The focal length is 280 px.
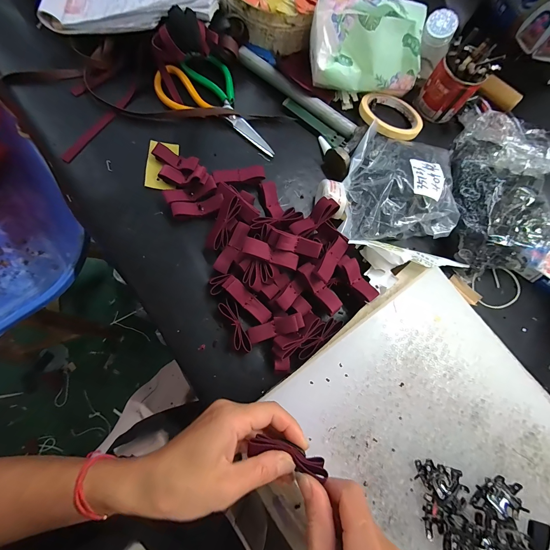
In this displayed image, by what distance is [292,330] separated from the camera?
0.299 m

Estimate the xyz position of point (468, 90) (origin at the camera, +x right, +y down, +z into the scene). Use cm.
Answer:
(26.1, -24.9, 37.3)

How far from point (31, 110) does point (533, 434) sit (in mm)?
687

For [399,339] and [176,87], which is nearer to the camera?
[399,339]

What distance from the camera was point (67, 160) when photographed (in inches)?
13.53

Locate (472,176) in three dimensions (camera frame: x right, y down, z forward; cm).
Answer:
(24.7, -12.3, 34.6)

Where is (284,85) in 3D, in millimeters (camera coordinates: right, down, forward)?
(14, -266, 388)

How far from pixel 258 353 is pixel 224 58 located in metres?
0.404

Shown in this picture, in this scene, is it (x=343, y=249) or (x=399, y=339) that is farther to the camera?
(x=343, y=249)

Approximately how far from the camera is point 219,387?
296mm

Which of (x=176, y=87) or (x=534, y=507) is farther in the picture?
(x=176, y=87)

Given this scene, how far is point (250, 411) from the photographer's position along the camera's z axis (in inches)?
8.51

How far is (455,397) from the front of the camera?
0.927 ft

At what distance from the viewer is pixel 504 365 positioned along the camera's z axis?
0.995 feet

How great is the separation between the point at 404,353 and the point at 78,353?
1031 millimetres

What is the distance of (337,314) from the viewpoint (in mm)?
340

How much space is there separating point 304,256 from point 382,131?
0.698 ft

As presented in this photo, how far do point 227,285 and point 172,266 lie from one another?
0.078 m

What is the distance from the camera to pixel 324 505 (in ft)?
0.650

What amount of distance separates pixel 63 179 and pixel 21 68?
0.590 ft

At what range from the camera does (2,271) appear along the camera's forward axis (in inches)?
21.75
